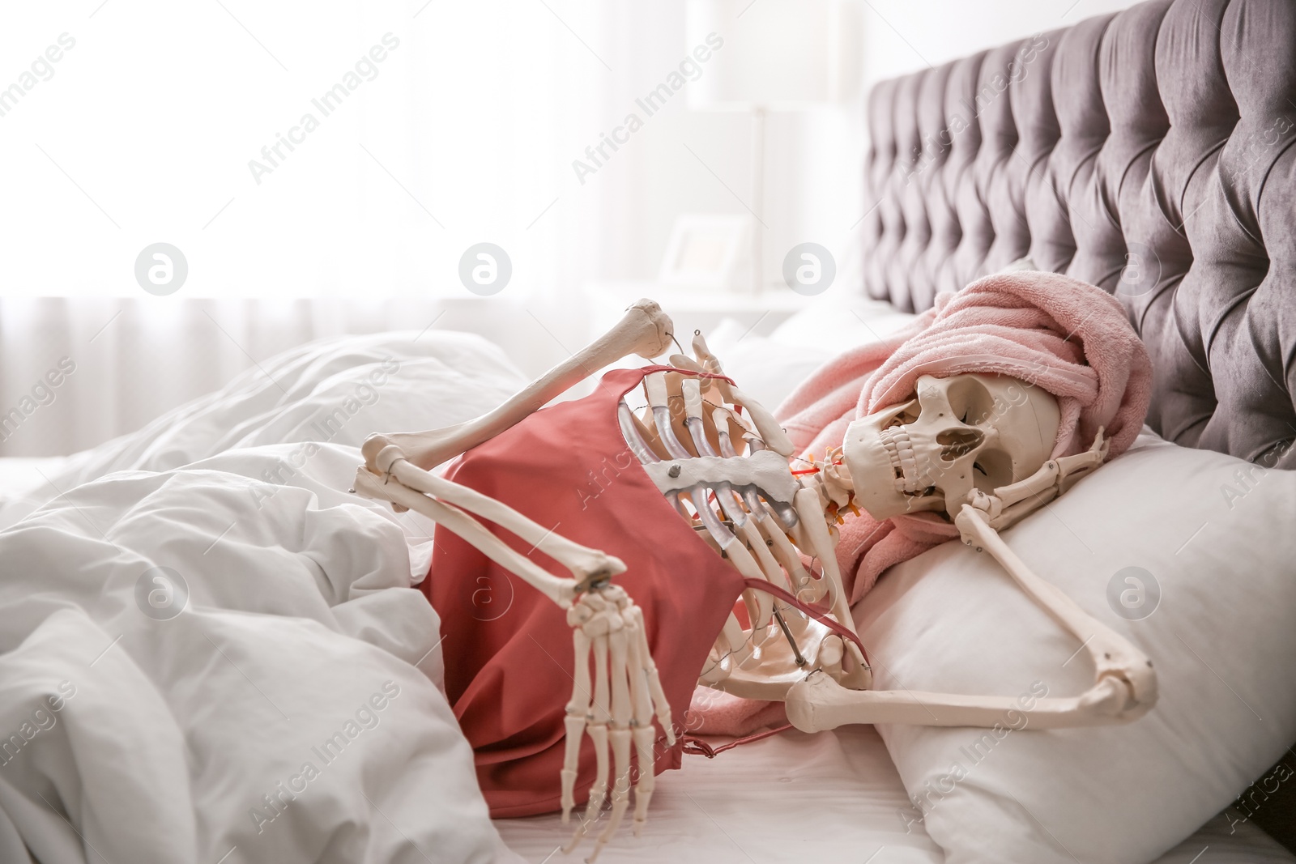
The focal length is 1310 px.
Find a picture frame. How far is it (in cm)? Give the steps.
Position in the image: (708, 252)
Edges: (658, 274), (751, 237)
Size in the image = sqrt((751 - 658)**2 + (274 - 237)**2) = 100 px
Actual size ~ 20.1 cm
Depth = focal length * actual size / size in the image = 1310 * 20.1 / 100 = 263.3 cm
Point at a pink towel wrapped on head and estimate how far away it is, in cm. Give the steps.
Position in the image: (954, 345)
Edges: (693, 702), (1102, 291)
Size in the image = sqrt((1102 - 693)**2 + (702 - 291)**2) = 580 px
Actual size ~ 54.0 cm
Depth = focal length * actual size / size in the image = 1310 * 54.0 / 580 = 122.0 cm
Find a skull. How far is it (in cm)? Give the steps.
Position in the image: (950, 444)
Edges: (852, 475), (1056, 408)
Size in the image = sqrt((1056 - 852)**2 + (475 - 408)**2) = 215 px
Actual size ~ 19.2 cm
Depth = focal length * actual size / size in the image = 1310 * 19.2 / 215 = 117.0 cm
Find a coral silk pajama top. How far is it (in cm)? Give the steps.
Position in the image: (533, 627)
Edges: (517, 814), (619, 371)
Size in the image = sqrt((619 - 517)**2 + (814 - 371)**2) = 455 px
Actual size ~ 37.5 cm
Depth = focal length * actual size / size in the image = 1310 * 37.5 / 455 = 108.0 cm
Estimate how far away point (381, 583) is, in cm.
108.9
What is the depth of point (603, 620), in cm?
92.1
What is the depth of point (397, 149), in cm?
272.0
